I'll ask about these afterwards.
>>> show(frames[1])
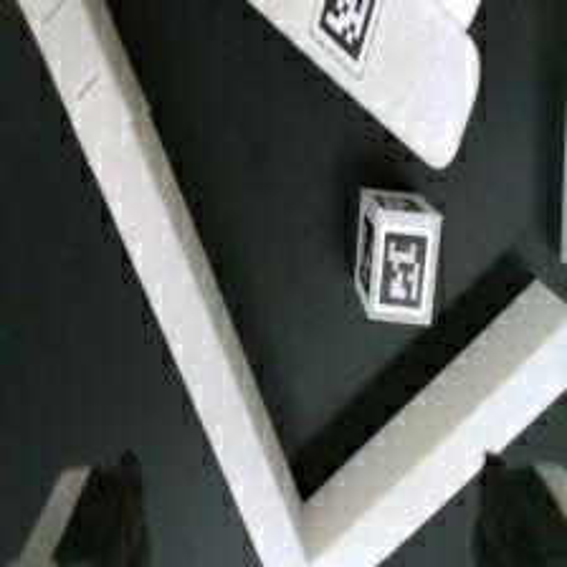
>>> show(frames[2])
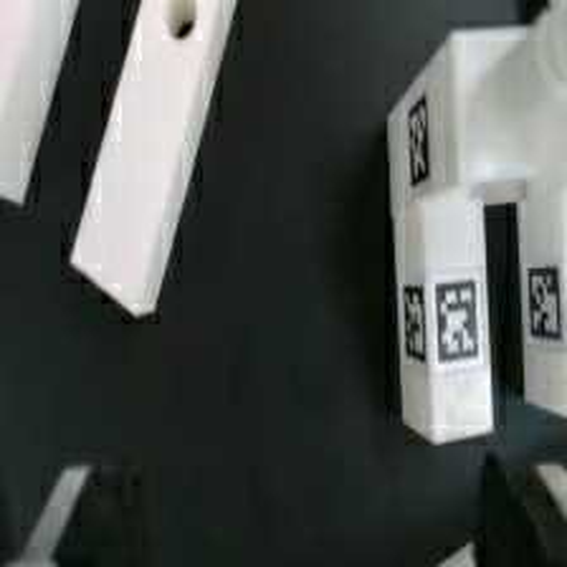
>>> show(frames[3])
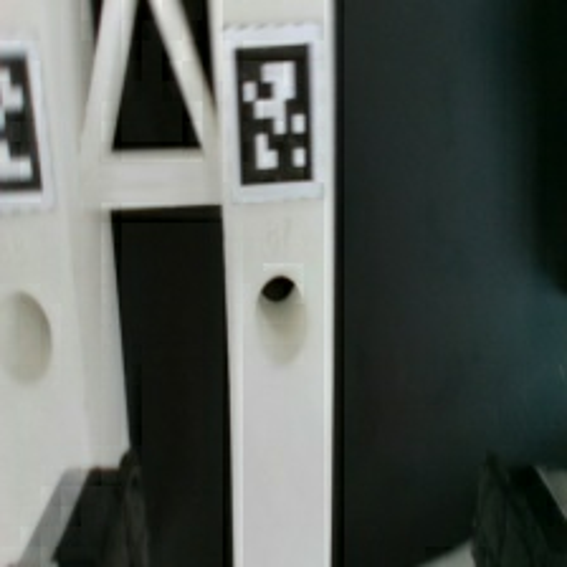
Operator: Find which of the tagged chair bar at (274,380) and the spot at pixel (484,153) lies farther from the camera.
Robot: The spot at pixel (484,153)
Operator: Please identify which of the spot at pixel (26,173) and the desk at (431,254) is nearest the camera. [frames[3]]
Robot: The spot at pixel (26,173)
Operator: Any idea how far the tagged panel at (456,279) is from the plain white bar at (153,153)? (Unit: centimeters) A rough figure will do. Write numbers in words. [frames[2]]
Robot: Fourteen centimetres
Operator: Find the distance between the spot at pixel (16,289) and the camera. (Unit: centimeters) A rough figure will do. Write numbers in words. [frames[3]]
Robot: Eleven centimetres
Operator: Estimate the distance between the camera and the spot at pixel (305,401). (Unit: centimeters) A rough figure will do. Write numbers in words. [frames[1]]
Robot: Twenty-three centimetres
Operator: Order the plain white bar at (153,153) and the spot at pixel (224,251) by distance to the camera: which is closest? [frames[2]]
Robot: The plain white bar at (153,153)
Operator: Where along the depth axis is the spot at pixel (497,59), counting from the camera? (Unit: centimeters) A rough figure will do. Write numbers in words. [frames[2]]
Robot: Fourteen centimetres
